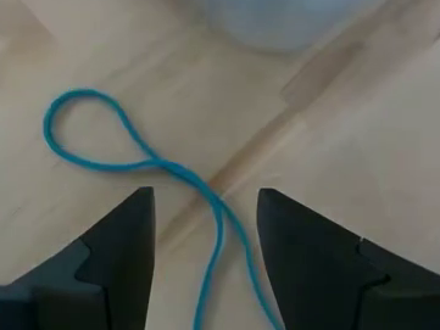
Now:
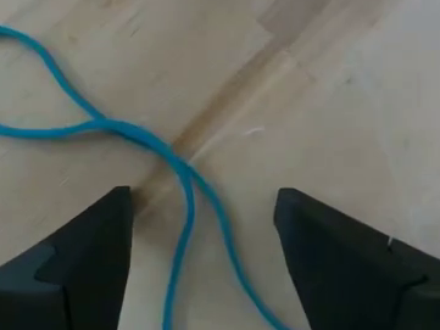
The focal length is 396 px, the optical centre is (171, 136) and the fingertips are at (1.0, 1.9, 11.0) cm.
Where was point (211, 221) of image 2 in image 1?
[238, 247]
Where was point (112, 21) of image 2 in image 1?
[170, 88]
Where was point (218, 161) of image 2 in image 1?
[244, 198]
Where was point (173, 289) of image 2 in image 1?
[204, 301]
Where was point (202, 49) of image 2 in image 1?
[235, 112]
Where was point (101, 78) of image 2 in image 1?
[160, 129]
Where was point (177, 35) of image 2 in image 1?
[216, 101]
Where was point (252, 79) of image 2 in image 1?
[273, 136]
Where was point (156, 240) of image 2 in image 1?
[193, 259]
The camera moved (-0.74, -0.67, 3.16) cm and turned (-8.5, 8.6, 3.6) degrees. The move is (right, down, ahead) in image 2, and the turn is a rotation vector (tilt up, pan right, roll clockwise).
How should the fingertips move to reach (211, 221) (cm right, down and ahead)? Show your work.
In image 1: (238, 247)
Lens distortion: small
Corrected for the turn = (238, 247) rotated by (8.5, -8.6, -3.6) degrees = (182, 182)
Shift in y = 182 - 221 = -39 px
Pixels from centre = 182 - 136 = 46 px
Depth = (focal length * move down - pixels from centre * move ahead) / shift = (396 * (-0.67) - 46 * 3.16) / (-39) = (-265.32 - 145.36) / (-39) = -410.68 / (-39) = 10.5 cm
Right of the camera = (x - centre x) * depth / focal length = (211 - 171) * 10.5 / 396 = 1.1 cm
Down from the camera = (y - centre y) * depth / focal length = (221 - 136) * 10.5 / 396 = 2.3 cm
Offset = (right, down, depth) - fingertips = (1.1, 2.3, 10.5) - (1.0, 1.9, 11.0) = (0.1, 0.4, -0.5) cm
If I closed now, would that point be between the fingertips? yes
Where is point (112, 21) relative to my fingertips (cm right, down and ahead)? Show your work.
In image 1: (170, 88)
Lens distortion: small
Corrected for the turn = (170, 88) rotated by (8.5, -8.6, -3.6) degrees = (104, 28)
Shift in x = 104 - 112 = -8 px, too small to triangulate
Depth ≈ 9.8 cm
Right of the camera = (x - centre x) * depth / focal length = (112 - 171) * 9.8 / 396 = -1.5 cm
Down from the camera = (y - centre y) * depth / focal length = (21 - 136) * 9.8 / 396 = -2.8 cm
Offset = (right, down, depth) - fingertips = (-1.5, -2.8, 9.8) - (1.0, 1.9, 11.0) = (-2.5, -4.7, -1.2) cm
If I closed now, would that point be between the fingertips? no
